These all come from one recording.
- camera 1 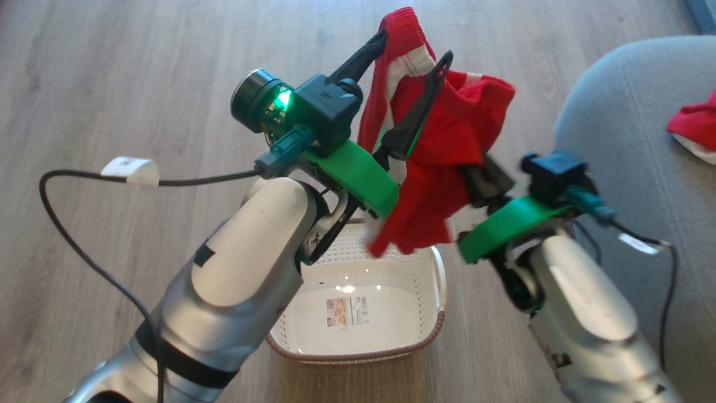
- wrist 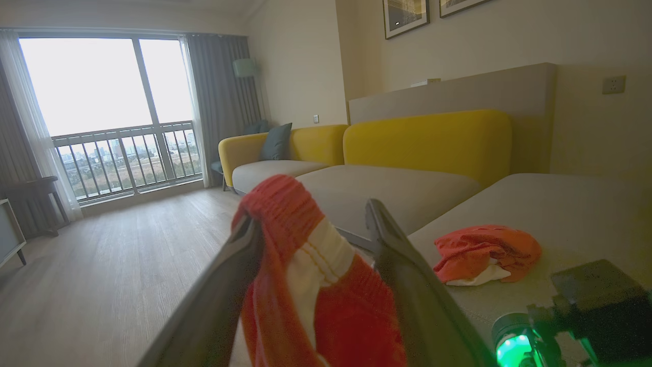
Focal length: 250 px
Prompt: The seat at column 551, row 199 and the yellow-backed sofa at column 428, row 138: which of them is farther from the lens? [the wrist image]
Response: The yellow-backed sofa.

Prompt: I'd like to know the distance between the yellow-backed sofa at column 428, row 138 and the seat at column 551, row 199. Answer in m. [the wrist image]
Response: 0.75 metres.

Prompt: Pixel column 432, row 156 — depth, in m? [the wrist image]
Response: 1.49 metres.

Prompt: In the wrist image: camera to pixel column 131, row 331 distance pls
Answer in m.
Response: 1.00 metres.

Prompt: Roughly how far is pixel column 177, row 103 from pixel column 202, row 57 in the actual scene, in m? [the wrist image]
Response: 0.71 metres.

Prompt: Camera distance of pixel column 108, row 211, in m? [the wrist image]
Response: 2.91 metres.

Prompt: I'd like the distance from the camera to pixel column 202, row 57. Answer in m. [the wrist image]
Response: 3.23 metres.

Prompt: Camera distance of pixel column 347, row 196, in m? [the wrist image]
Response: 1.33 metres.

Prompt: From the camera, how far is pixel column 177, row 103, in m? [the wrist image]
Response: 3.37 metres.

